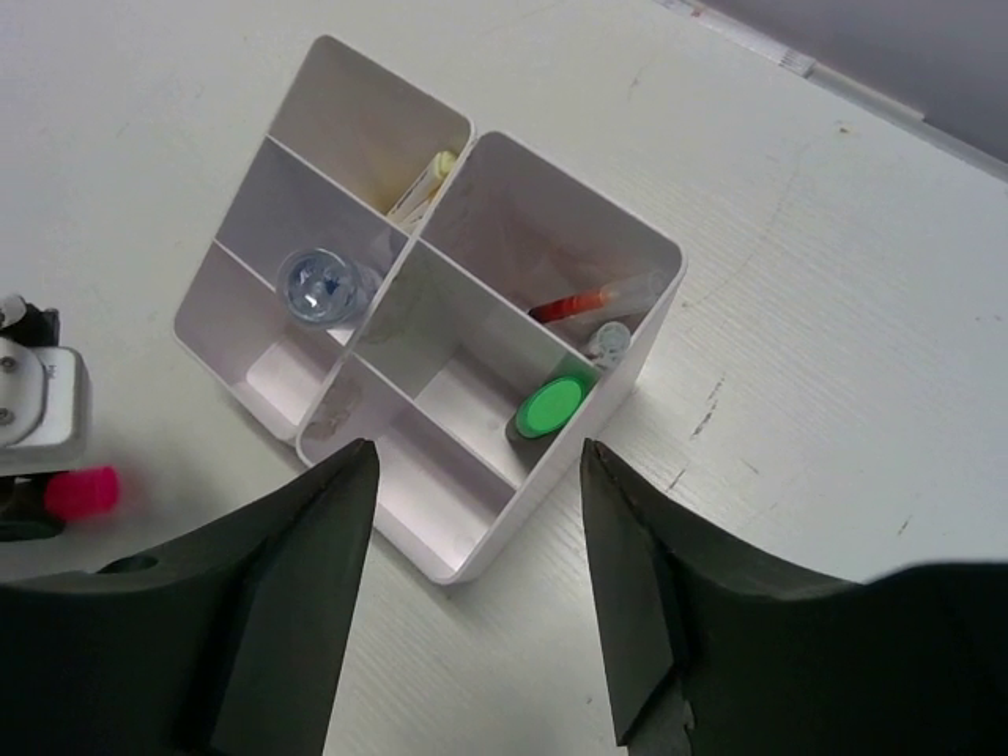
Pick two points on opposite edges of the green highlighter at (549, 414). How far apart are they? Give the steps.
Actual size ≈ 1.6 cm
Opposite edges: (531, 396), (561, 426)
Apparent size = sqrt((561 - 531)^2 + (426 - 396)^2) = 42 px
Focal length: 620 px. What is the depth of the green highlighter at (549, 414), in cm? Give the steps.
Distance from the camera = focal length * actual size / apparent size = 620 * 1.6 / 42 = 23.6 cm
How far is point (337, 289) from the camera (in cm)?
23.5
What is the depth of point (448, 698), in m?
0.295
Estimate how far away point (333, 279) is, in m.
0.236
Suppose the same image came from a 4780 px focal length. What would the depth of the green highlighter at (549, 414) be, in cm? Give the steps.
Distance from the camera = focal length * actual size / apparent size = 4780 * 1.6 / 42 = 182.1 cm
